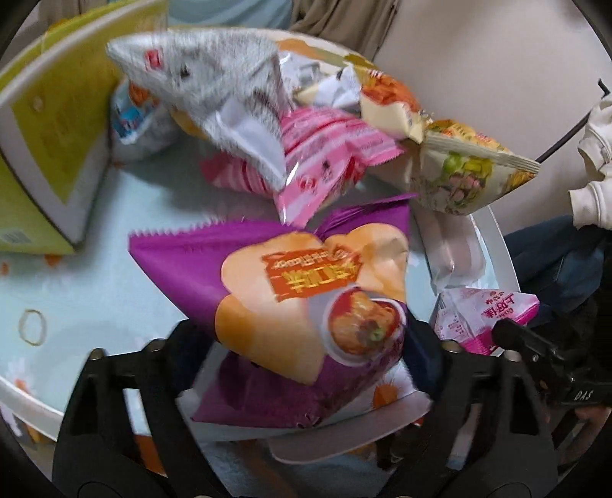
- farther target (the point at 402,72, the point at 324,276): the point at 402,72
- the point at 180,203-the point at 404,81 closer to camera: the point at 180,203
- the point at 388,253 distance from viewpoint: 3.7 in
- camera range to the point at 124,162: 6.0 in
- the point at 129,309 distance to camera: 4.4 in
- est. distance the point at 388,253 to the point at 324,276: 1.3 in
